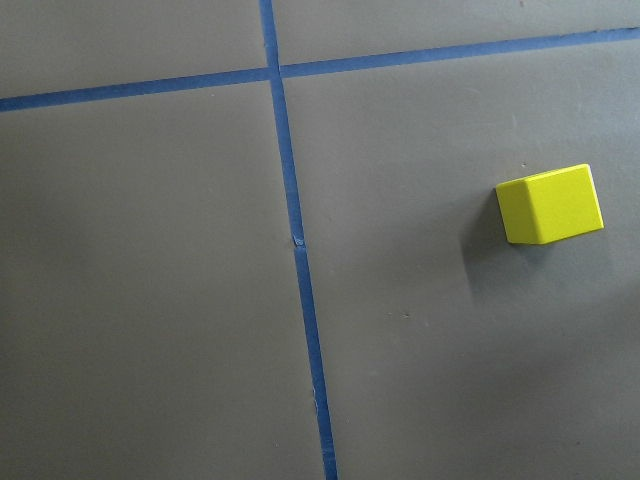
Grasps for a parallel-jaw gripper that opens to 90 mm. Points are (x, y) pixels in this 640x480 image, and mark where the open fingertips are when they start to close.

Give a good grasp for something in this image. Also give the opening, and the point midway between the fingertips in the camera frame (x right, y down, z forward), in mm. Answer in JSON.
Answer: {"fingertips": [[523, 163], [561, 245]], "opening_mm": 70, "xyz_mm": [169, -29, 353]}

